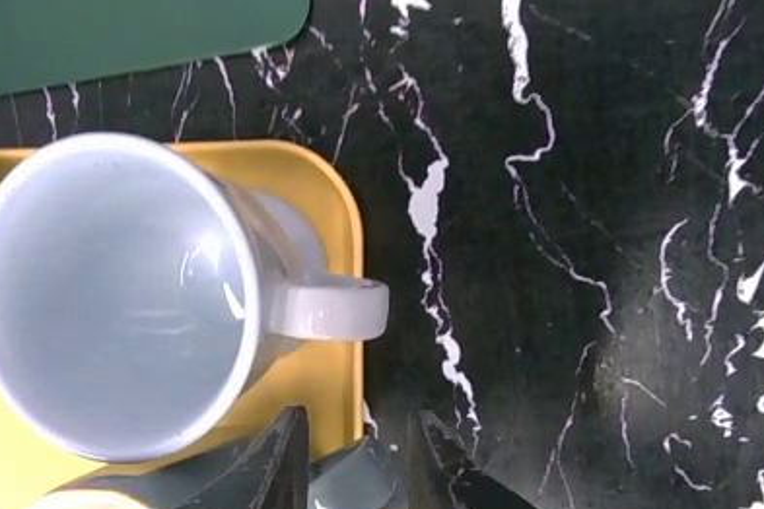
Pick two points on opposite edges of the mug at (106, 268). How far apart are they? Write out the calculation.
True size ~ 8.5 cm
Opposite edges: (4, 179), (244, 388)
Size in pixels = sqrt((244 - 4)**2 + (388 - 179)**2) = 318 px
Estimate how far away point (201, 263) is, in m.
0.268
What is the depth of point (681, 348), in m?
0.255
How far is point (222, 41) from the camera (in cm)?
28.0
